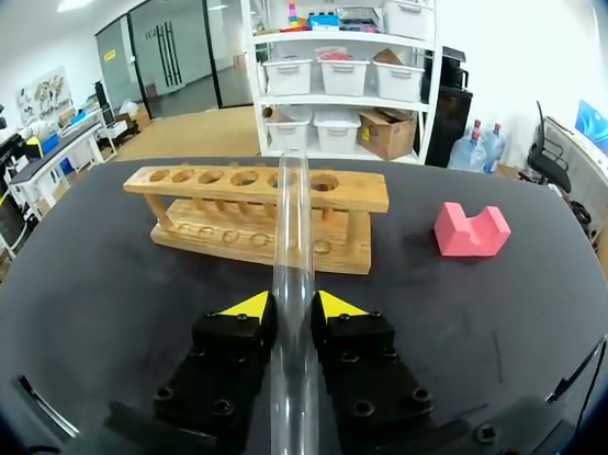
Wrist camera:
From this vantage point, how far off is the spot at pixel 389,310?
Around 0.18 m.
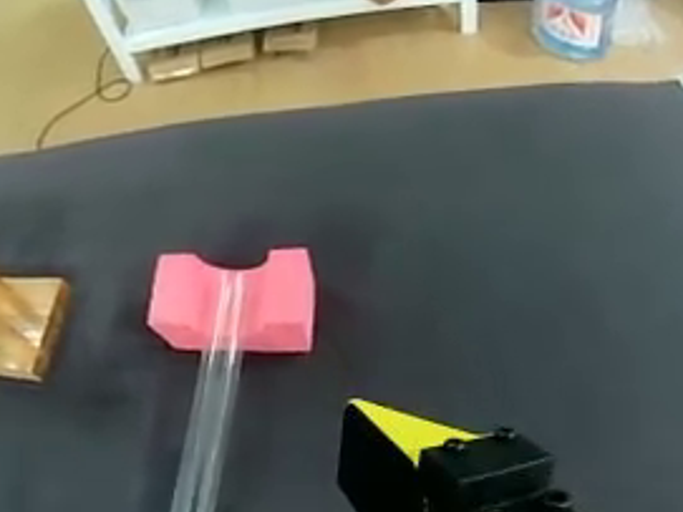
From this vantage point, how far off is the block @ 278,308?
Around 0.25 m.
